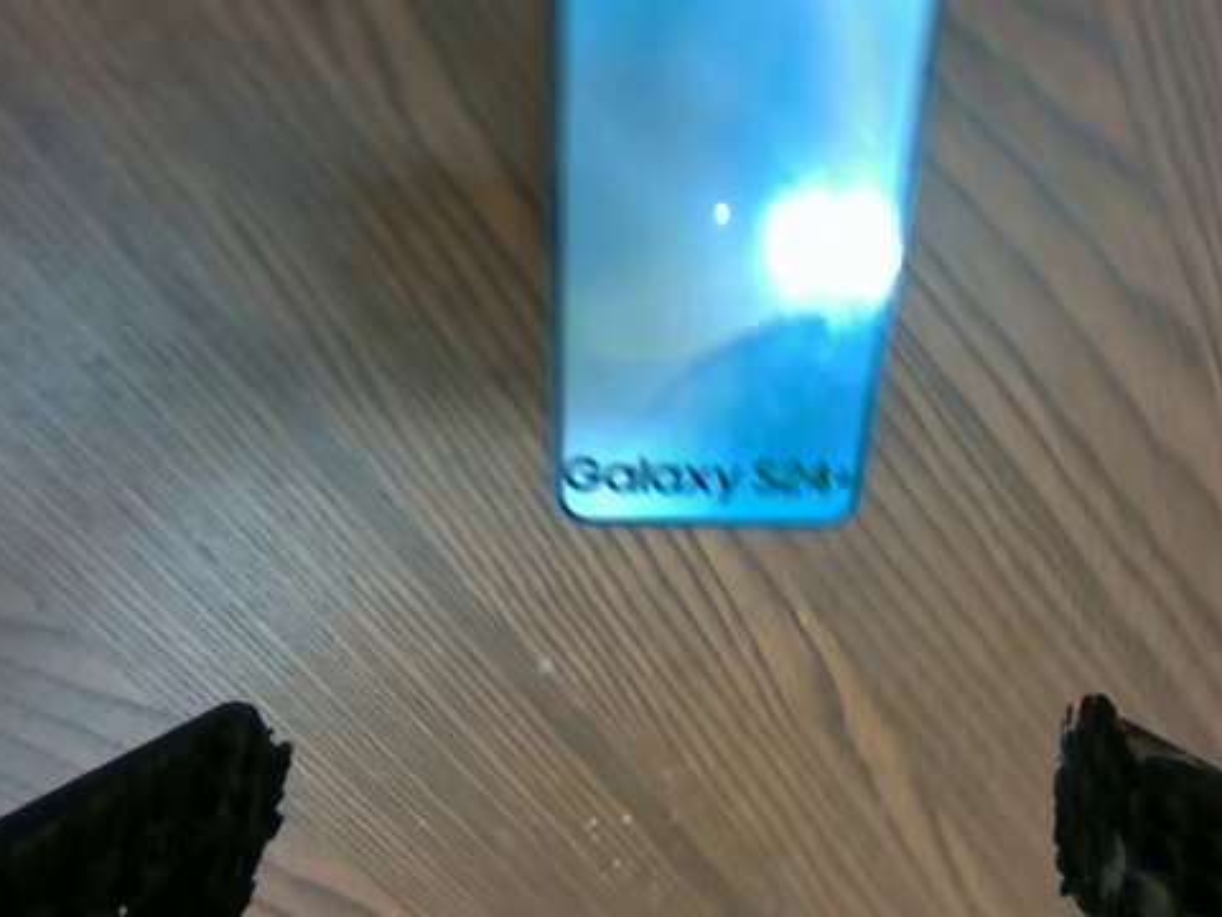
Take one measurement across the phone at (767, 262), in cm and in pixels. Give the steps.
Actual span ≈ 7.6 cm
Endpoints: (556, 262), (902, 262)
Span in the image = 902 − 556 = 346 px
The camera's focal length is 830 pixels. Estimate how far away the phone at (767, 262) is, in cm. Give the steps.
Depth = focal length × actual span ÷ span in the image = 830 × 7.6 ÷ 346 = 18.2 cm
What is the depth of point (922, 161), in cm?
18.4
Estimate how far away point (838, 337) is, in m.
0.19
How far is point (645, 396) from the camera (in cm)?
19.1
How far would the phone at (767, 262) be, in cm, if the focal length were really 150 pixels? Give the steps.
Depth = focal length × actual span ÷ span in the image = 150 × 7.6 ÷ 346 = 3.3 cm
